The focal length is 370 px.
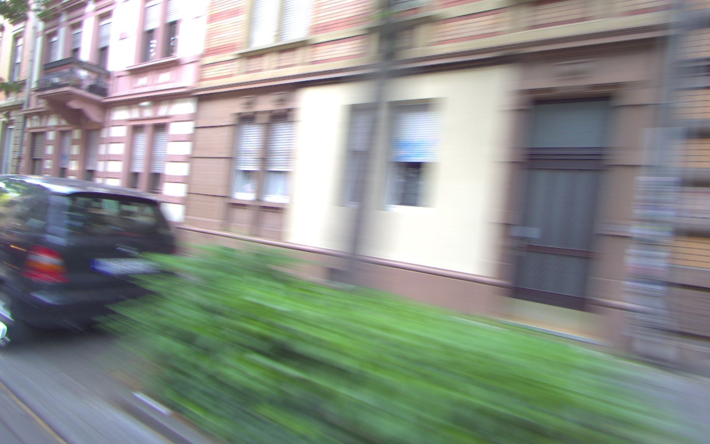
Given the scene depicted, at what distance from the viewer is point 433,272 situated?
6096 millimetres

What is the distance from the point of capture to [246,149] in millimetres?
9039

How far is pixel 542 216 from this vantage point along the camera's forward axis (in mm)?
5590

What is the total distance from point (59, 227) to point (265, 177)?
5.29 metres

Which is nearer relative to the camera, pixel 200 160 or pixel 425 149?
pixel 425 149

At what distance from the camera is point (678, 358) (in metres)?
4.45

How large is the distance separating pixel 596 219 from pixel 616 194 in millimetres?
419

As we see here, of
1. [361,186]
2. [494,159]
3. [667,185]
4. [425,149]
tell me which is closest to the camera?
[361,186]

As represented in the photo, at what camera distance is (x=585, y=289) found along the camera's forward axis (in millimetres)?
5265

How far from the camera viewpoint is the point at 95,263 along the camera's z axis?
135 inches

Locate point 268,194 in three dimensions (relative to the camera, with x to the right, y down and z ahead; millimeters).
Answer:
(-2000, -615, 8638)

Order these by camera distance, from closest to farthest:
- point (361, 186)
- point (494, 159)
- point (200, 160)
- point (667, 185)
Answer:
point (361, 186) → point (667, 185) → point (494, 159) → point (200, 160)

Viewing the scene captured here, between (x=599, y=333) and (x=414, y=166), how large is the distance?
12.6 feet

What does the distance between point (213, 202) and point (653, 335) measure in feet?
28.6

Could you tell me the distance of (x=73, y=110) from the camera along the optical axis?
1145 centimetres

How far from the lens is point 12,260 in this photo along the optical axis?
10.7 feet

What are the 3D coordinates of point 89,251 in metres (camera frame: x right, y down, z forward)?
(-2.46, 0.27, 3.48)

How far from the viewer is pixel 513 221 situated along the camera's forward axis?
5.81m

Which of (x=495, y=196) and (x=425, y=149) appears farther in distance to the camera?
(x=425, y=149)

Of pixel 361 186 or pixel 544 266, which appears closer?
pixel 361 186

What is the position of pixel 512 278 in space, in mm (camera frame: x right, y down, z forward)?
(2426, 844, 5729)

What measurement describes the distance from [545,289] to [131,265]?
5.42 meters

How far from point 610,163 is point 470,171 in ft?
6.19
